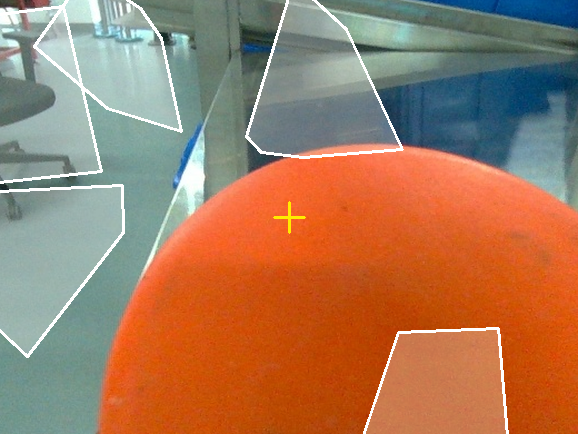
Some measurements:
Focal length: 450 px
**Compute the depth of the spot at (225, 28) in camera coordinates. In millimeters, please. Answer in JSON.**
{"value_mm": 636}

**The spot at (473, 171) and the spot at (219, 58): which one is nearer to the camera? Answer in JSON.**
{"value": "spot at (473, 171)"}

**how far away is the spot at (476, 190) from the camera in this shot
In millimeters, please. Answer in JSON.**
{"value_mm": 70}

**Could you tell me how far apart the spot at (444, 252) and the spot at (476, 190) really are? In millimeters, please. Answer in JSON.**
{"value_mm": 14}

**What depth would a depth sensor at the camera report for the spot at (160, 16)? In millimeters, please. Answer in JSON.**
{"value_mm": 667}

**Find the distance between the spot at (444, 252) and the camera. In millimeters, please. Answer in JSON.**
{"value_mm": 62}

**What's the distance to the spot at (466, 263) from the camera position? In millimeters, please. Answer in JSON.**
{"value_mm": 61}

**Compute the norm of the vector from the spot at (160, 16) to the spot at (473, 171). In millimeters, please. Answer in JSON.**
{"value_mm": 700}

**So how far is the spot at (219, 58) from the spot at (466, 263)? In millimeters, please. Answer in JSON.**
{"value_mm": 657}

